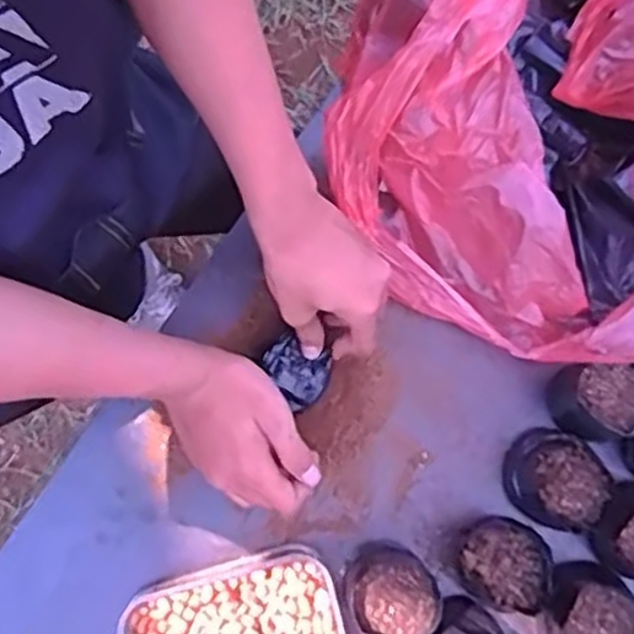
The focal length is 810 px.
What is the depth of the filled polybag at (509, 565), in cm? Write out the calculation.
Edges: (502, 517), (503, 612)
Real size ≈ 6.8 cm
Size in the image = √((503 − 502)² + (612 − 517)²) = 95 px
Depth = focal length × real size / size in the image = 810 × 6.8 / 95 = 58.0 cm
